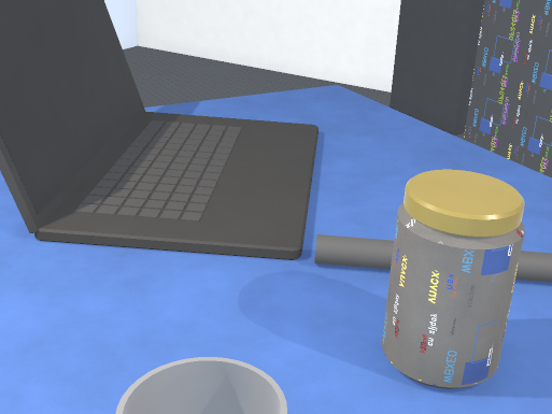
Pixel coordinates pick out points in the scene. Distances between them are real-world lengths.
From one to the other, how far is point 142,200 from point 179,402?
1.105ft

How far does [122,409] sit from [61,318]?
0.703ft

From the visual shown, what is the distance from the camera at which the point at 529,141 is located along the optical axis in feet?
6.199

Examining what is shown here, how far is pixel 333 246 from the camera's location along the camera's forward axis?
1.934 feet

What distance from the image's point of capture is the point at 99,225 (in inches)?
24.80

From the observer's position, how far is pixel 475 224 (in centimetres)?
40.9

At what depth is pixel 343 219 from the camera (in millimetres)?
685

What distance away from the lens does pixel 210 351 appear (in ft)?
1.619

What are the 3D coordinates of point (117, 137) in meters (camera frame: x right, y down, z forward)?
(-0.179, -0.080, 0.821)

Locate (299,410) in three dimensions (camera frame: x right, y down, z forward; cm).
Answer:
(1.5, 12.4, 44.2)

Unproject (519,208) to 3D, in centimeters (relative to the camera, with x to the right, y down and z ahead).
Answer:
(14.7, 0.1, 42.1)

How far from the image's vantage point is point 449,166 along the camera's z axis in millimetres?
827

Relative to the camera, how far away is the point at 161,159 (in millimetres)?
771

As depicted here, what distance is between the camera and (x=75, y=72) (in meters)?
0.751
